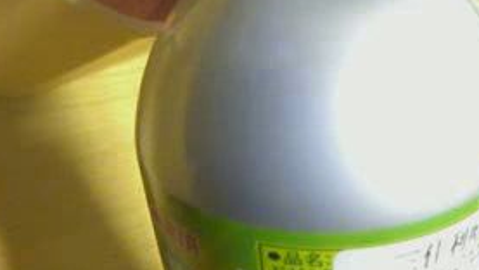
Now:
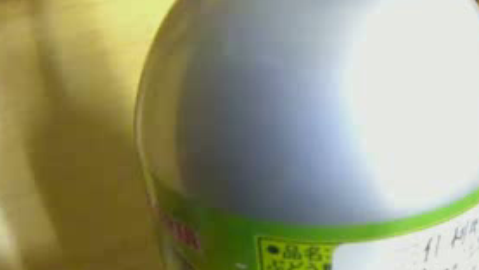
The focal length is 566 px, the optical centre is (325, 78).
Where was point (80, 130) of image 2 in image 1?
[79, 221]
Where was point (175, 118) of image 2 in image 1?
on the gripper
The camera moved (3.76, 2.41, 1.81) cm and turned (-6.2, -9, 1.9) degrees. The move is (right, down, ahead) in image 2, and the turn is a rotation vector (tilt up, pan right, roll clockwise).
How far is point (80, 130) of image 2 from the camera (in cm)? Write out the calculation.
Match in image 1: (79, 221)
Lens distortion: too large to triangulate
Depth by eye ~ 23.4 cm
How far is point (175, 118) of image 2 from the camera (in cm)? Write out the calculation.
Match in image 1: it moves with the camera, so can't triangulate
Depth by eye ~ 7.9 cm
